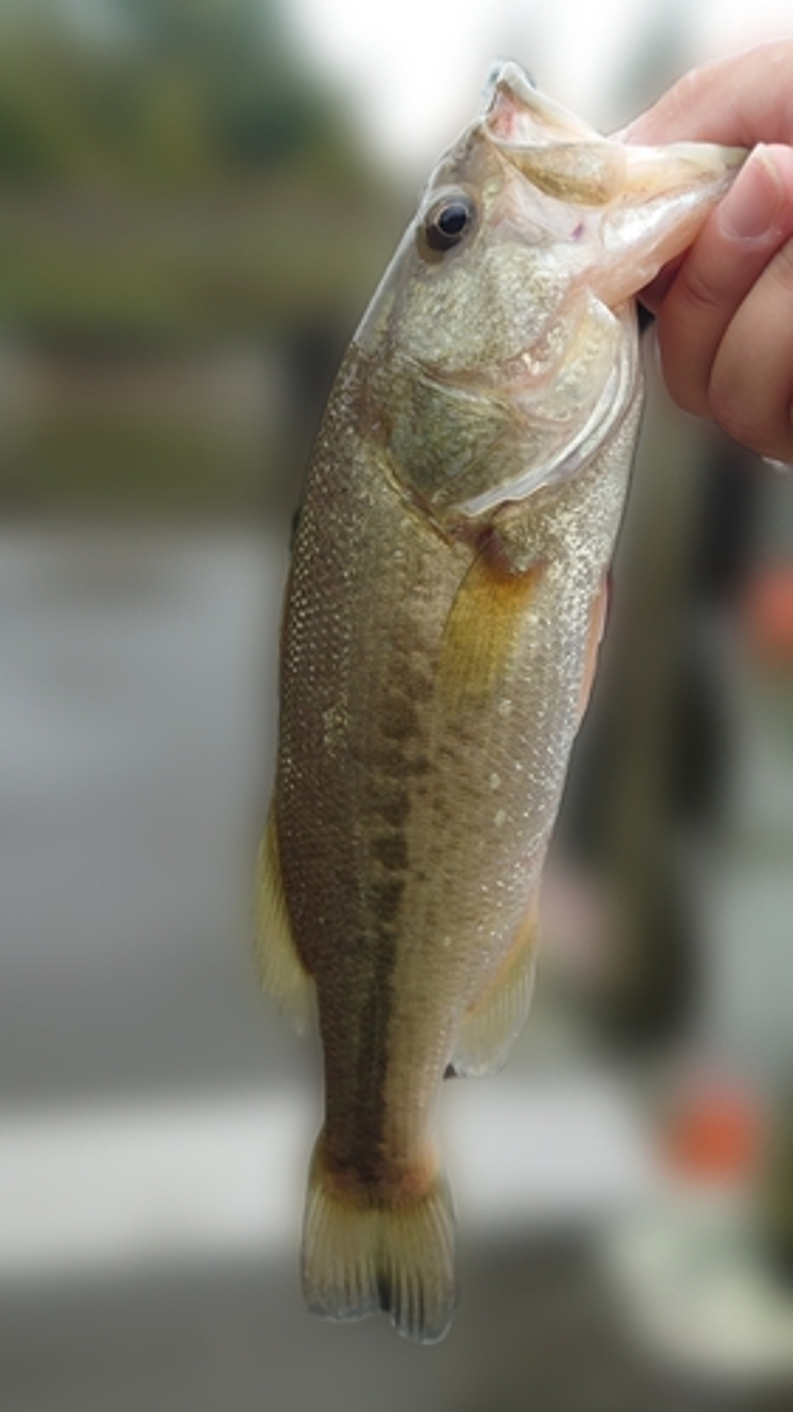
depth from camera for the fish 37.3 cm
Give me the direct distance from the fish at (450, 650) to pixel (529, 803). 4.0 cm
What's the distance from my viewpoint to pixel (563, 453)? 37.0 cm
